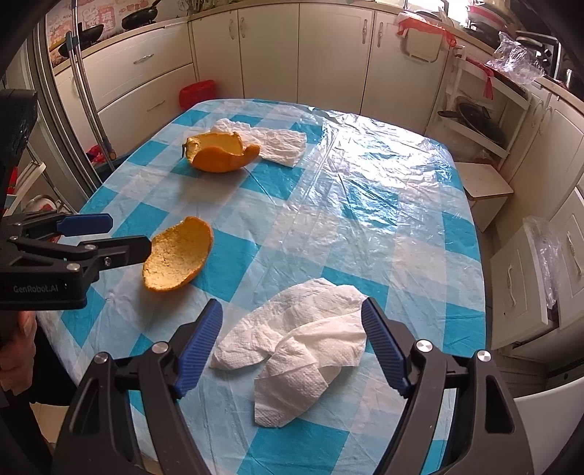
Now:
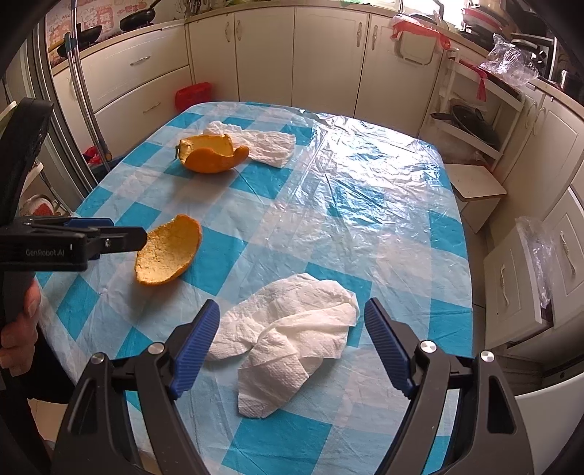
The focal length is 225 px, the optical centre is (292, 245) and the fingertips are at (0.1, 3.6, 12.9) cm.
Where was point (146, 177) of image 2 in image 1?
[152, 176]
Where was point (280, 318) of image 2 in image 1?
[298, 326]
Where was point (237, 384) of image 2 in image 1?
[254, 394]
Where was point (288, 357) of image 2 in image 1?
[307, 366]
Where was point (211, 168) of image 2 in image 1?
[220, 168]
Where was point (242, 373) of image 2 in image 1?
[258, 383]
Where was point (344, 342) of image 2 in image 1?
[362, 349]
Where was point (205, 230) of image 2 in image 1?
[216, 233]
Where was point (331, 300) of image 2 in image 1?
[349, 306]
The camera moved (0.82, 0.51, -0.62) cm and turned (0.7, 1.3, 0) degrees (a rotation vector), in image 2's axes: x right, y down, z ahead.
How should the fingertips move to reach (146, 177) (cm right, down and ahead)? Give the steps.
Same point in image 1: (152, 176)
Lens distortion: too large to triangulate
Depth ≈ 24.7 cm
Right of the camera ≈ -19.7 cm
Down from the camera ≈ -9.1 cm
Offset = (right, down, depth) - fingertips = (-19.7, -9.1, 24.7) - (0.1, 3.6, 12.9) = (-19.8, -12.7, 11.8) cm
Is that point where the fingertips would close? no
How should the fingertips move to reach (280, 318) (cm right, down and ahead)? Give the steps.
Same point in image 1: (298, 326)
Lens distortion: small
With the camera's turn undone = (298, 326) rotated by (-0.7, -1.3, 0) degrees = (293, 329)
Disparity in x = 293 - 280 = 13 px
Pixels from centre = 293 - 292 = 1 px
Depth = (focal length × move right - pixels from centre × move ahead) / disparity = (225 × 0.82 - 1 × (-0.62)) / 13 = (184.5 - (-0.62)) / 13 = 185.12 / 13 = 14.2 cm
Right of the camera ≈ -0.8 cm
Down from the camera ≈ 4.8 cm
Offset = (right, down, depth) - fingertips = (-0.8, 4.8, 14.2) - (0.1, 3.6, 12.9) = (-0.9, 1.2, 1.3) cm
Is that point where the fingertips would close? maybe
